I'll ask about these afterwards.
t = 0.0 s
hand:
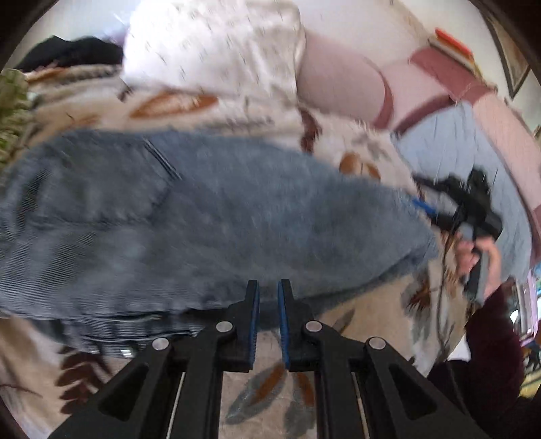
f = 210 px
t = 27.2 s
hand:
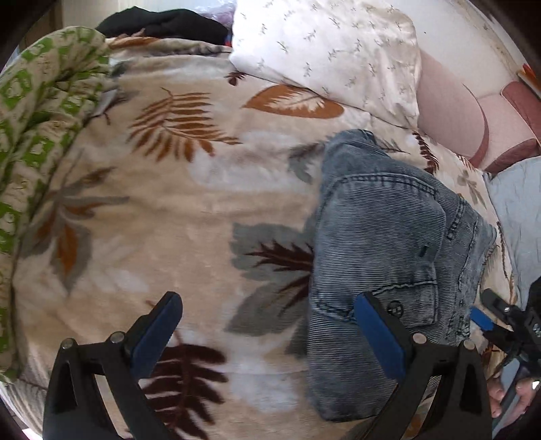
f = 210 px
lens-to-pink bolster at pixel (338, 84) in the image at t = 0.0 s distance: 0.45 meters
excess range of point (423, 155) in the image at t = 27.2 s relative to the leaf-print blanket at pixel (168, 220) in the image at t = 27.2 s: 0.14 meters
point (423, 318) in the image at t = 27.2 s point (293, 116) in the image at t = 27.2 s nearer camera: point (423, 318) in the image at t = 27.2 s
